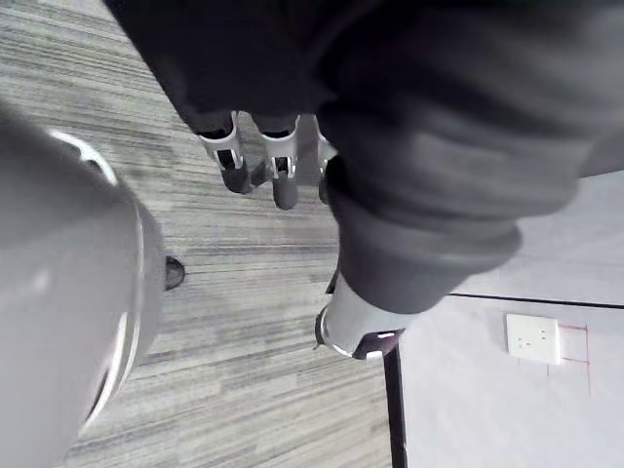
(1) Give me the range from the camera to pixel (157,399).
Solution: 53.1 cm
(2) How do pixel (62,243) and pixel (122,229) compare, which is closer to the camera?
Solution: pixel (62,243)
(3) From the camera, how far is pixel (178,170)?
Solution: 56.3 cm
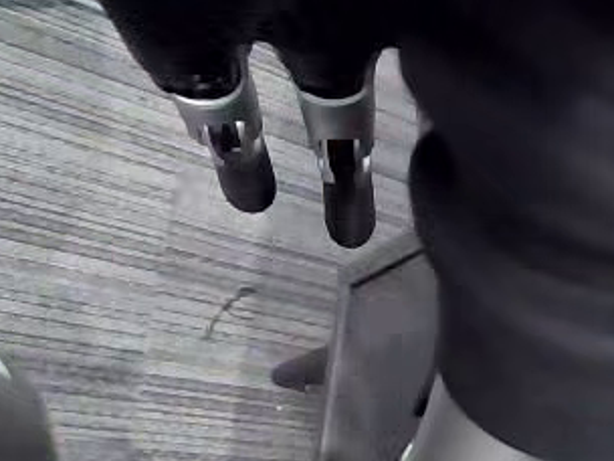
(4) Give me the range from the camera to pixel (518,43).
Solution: 5.3 cm
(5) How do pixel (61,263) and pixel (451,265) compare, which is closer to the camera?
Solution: pixel (451,265)
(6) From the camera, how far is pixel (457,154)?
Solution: 6.3 cm
